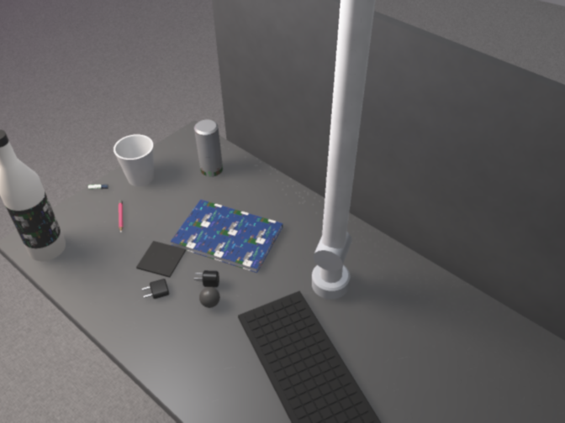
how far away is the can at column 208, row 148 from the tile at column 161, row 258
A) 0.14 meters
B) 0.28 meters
B
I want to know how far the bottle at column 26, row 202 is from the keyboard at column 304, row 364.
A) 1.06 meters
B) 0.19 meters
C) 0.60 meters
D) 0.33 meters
C
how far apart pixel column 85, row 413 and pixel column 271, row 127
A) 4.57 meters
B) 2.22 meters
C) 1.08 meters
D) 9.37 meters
C
